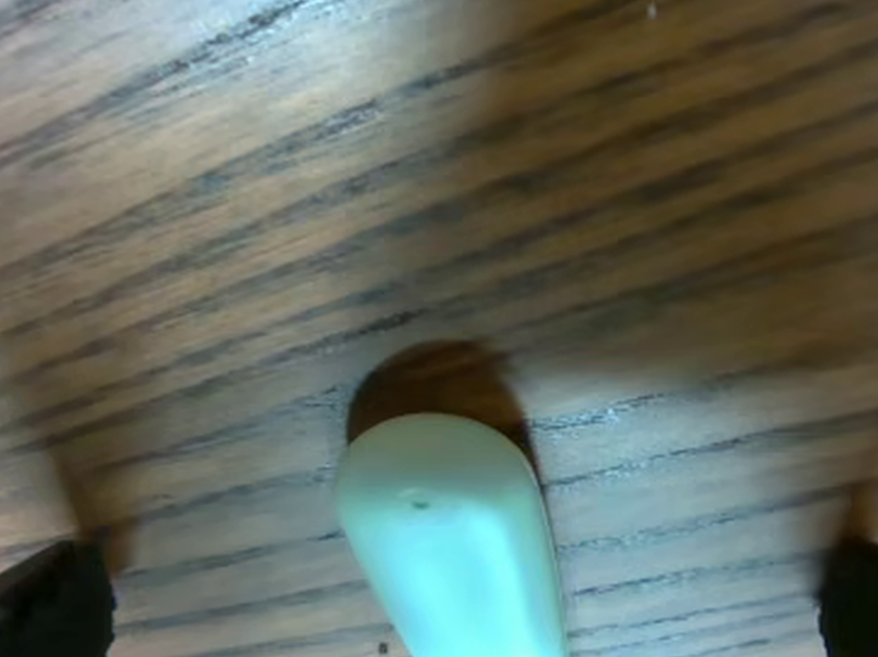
Operator: What is the full left/right, up/down, forward/back move of the jaws toward the pale plastic utensil, in millimeters?
Robot: left 1 mm, up 18 mm and back 9 mm
